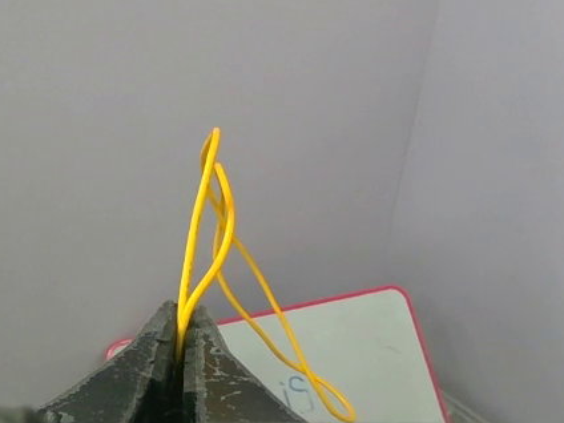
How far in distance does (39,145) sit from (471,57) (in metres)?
0.586

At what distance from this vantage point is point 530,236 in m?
0.834

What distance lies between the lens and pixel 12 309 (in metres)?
0.580

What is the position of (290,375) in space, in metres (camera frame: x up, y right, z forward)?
(-0.212, 0.010, 0.737)

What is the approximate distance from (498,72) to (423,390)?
43.0 cm

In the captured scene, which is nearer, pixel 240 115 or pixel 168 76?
pixel 168 76

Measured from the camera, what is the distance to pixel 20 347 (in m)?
0.604

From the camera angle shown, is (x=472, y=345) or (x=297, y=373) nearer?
(x=297, y=373)

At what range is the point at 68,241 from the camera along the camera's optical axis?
1.966ft

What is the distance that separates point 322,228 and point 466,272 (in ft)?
0.771

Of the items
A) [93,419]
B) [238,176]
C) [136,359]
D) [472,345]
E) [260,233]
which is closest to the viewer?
[93,419]

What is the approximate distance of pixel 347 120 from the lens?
0.832 meters

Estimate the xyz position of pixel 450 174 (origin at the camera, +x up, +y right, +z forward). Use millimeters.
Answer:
(53, 247, 900)

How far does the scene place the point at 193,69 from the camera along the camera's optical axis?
2.070 ft

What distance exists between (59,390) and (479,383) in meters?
0.663

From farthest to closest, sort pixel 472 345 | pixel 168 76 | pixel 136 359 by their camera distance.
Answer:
pixel 472 345 > pixel 168 76 > pixel 136 359

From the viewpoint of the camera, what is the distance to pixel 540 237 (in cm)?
82.4

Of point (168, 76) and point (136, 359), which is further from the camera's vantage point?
point (168, 76)

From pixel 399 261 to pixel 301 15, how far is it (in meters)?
0.480

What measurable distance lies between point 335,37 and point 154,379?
71.4 cm

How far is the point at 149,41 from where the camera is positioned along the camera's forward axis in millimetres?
582

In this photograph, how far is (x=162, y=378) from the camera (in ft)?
0.318

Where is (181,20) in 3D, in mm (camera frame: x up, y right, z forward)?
(197, -106, 599)
